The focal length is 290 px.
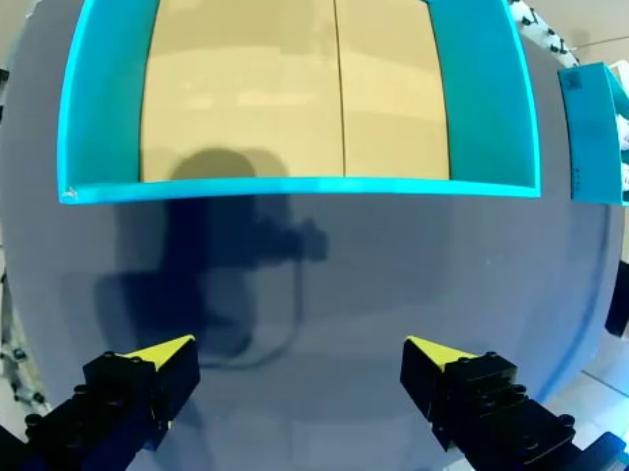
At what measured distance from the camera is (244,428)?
323 millimetres

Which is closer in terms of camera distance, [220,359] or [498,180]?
[498,180]

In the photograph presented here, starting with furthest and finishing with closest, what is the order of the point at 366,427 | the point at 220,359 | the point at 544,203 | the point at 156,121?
the point at 544,203 > the point at 366,427 > the point at 220,359 > the point at 156,121

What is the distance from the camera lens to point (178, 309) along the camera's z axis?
0.280 m

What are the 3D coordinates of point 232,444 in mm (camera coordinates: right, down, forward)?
(-116, 306, 323)

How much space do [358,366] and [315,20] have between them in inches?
16.93

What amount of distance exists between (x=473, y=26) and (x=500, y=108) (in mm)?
113

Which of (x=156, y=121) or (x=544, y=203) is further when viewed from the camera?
(x=544, y=203)

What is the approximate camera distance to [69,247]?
23.6 centimetres

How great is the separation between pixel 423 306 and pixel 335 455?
290mm

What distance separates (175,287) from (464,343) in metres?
0.423

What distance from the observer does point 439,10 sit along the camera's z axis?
0.893 feet

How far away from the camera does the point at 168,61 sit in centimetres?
23.3

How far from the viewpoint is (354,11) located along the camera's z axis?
0.270 metres

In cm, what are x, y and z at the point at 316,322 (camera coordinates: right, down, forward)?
(0.3, 10.1, 32.1)

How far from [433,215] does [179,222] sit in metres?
0.295

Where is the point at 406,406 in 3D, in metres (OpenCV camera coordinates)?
(0.149, 0.275, 0.385)

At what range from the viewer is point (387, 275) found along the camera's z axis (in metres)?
0.334

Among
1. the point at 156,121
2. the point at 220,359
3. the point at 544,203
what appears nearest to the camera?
the point at 156,121

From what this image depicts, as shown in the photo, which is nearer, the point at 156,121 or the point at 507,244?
the point at 156,121

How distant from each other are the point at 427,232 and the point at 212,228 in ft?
0.831

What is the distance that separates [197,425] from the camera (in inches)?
12.06

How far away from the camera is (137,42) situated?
0.190 m
